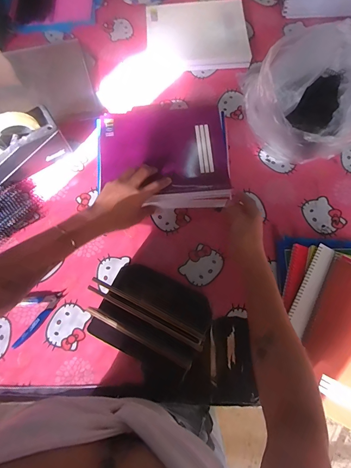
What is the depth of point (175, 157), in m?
0.61
